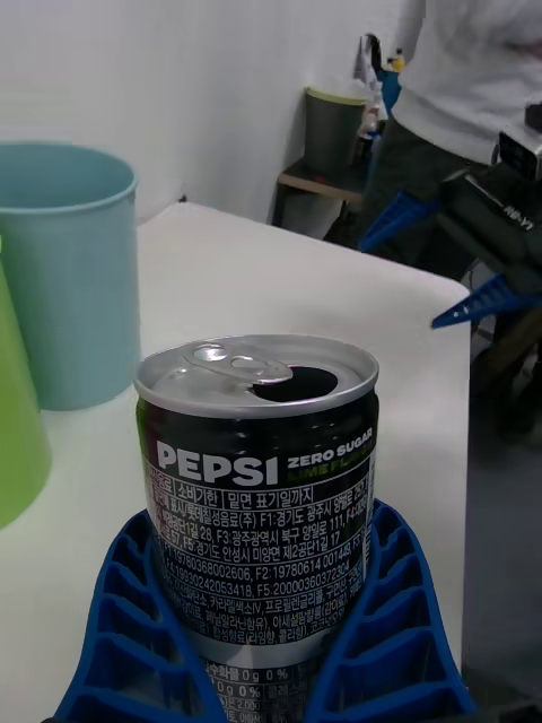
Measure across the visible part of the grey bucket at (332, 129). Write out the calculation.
True span ≈ 17.0 cm
Edge pixels: (307, 128), (355, 139)
Apparent span = √((355 − 307)² + (139 − 128)²) = 49 px
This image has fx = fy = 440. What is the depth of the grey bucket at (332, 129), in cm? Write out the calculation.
Distance = focal length × true span ÷ apparent span = 440 × 17.0 ÷ 49 = 152.7 cm
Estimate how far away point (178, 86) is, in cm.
78.7
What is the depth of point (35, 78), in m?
0.521
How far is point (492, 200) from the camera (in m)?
0.390
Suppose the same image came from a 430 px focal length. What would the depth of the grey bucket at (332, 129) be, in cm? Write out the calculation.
Distance = focal length × true span ÷ apparent span = 430 × 17.0 ÷ 49 = 149.2 cm
